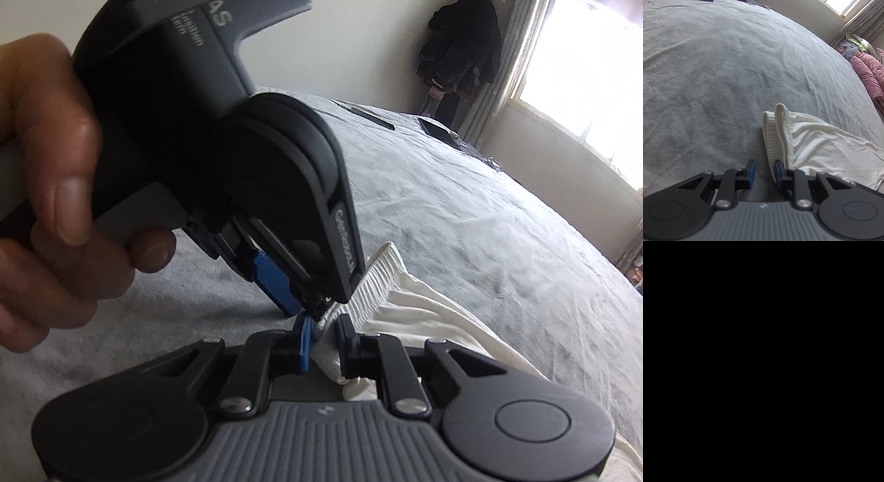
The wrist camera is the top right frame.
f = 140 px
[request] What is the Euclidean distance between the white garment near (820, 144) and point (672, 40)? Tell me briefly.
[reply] Somewhere around 36.6 centimeters.
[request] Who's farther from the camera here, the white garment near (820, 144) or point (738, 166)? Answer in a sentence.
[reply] The white garment near (820, 144) is the more distant one.
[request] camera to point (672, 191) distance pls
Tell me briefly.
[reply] 5.9 centimeters.
